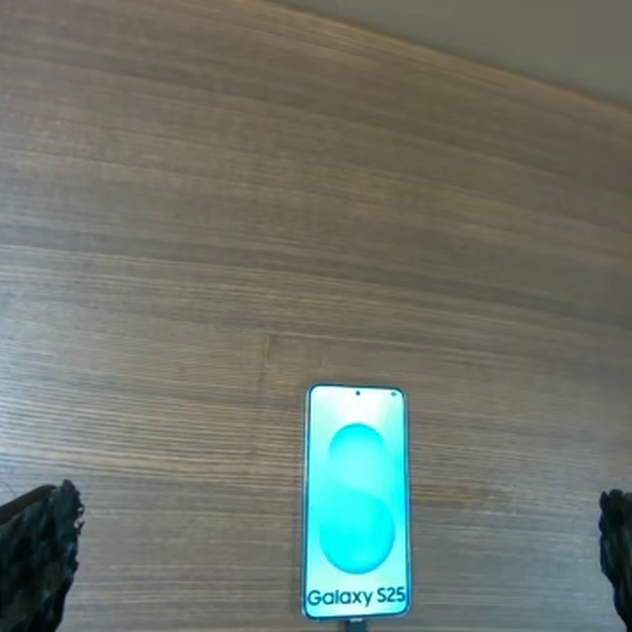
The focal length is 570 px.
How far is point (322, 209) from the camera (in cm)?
43.0
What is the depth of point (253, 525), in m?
0.356
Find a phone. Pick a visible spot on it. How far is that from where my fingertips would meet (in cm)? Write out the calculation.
Where the fingertips would meet: pixel (343, 518), depth ≈ 9.5 cm
Phone: pixel (357, 446), depth ≈ 38.2 cm
Forward = object depth − fingertip depth = 38.2 − 9.5 = 28.7 cm
Right of the fingertips ≈ 0.6 cm
Down from the fingertips ≈ 5.3 cm
Total distance = √(forward² + right² + down²) = √(28.7² + 0.6² + 5.3²) = 29.2 cm
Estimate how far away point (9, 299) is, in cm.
35.2
